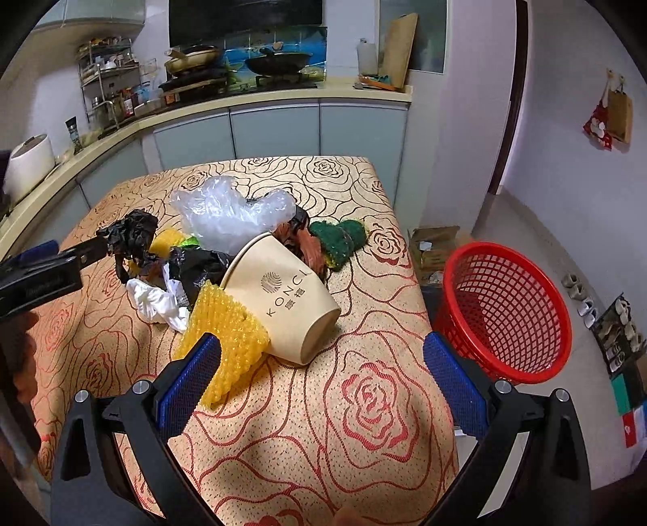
[request] Need the farther of the cardboard box at [432, 247] and the green scrubber at [339, 239] from the camera.
[reply] It's the cardboard box.
[request] How far into the scene is the spot at pixel [342, 391], counting from the camera (mm)?
[reply] Maybe 166 mm.
[request] Say how much deeper the red basket at [505, 311] sits than the tipped tan paper cup at [282, 295]. Answer in mm.
[reply] The red basket at [505, 311] is 144 mm farther back.
[request] Estimate the camera's range to the spot at pixel [379, 241]. Answer in mm.
[reply] Somewhere near 284 mm.
